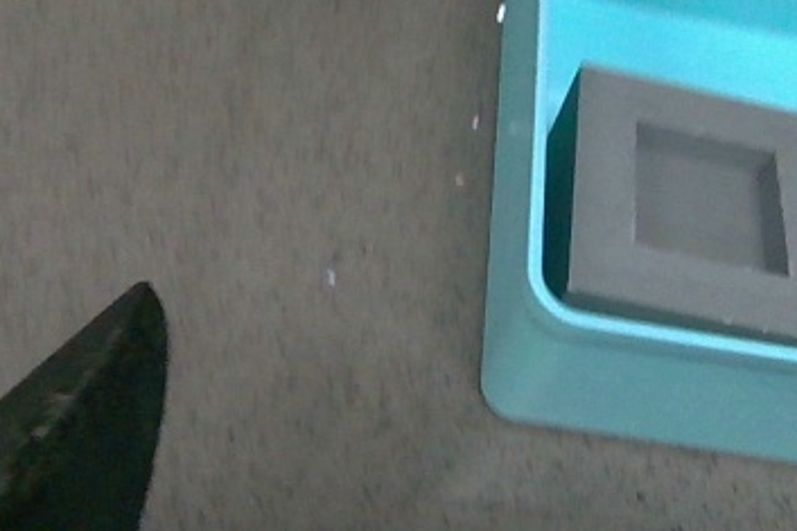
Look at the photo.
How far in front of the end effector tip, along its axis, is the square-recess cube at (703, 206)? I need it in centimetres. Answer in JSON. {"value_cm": 17}
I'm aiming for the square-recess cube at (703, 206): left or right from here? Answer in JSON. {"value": "right"}
